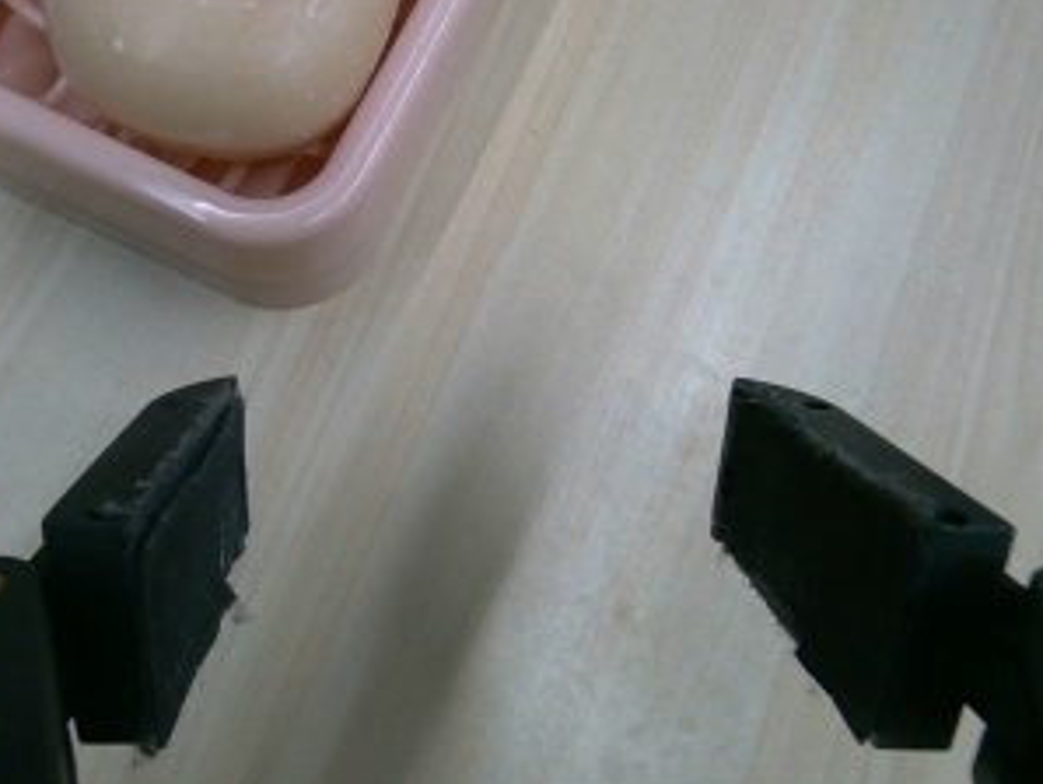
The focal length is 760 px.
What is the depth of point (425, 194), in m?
0.156
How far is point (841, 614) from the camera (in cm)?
7.5
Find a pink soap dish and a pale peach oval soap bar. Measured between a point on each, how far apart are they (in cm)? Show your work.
Pink soap dish: pixel (271, 229), depth ≈ 11.8 cm
Pale peach oval soap bar: pixel (218, 54), depth ≈ 11.3 cm
Offset in the image plane ≈ 2.6 cm
Depth offset = 11.8 - 11.3 = 0.5 cm
Total distance = √(offset in the image plane² + depth offset²) = √(2.6² + 0.5²) = 2.6 cm
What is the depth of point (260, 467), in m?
0.144
